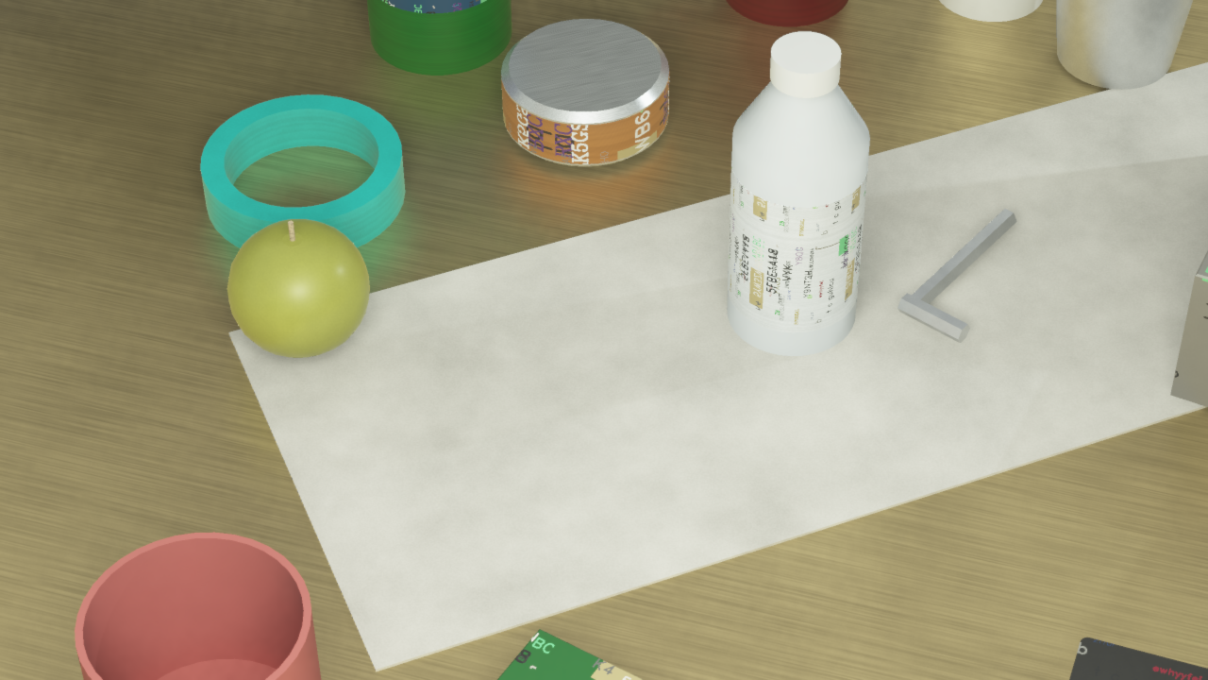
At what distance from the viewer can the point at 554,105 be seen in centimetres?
124.0

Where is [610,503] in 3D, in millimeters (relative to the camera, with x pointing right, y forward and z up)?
(3, 1092, -71)

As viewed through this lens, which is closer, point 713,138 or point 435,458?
point 435,458

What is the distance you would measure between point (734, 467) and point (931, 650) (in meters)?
0.129

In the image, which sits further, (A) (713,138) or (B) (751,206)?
(A) (713,138)

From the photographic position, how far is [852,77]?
51.60 inches

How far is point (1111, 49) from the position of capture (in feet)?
4.197

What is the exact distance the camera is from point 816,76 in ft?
3.497

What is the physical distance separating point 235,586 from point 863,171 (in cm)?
33.0

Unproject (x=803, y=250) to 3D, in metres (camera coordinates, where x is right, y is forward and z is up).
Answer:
(0.089, 1.113, 0.040)

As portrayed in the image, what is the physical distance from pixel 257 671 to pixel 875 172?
421mm

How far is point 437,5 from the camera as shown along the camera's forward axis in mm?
1284

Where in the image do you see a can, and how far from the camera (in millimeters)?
(585, 93), 1247 millimeters

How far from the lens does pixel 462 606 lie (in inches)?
41.36

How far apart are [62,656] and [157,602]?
6.8cm

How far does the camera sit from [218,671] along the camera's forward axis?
3.358 ft

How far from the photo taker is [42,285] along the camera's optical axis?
1.200 metres

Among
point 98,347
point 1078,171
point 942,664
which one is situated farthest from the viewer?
point 1078,171
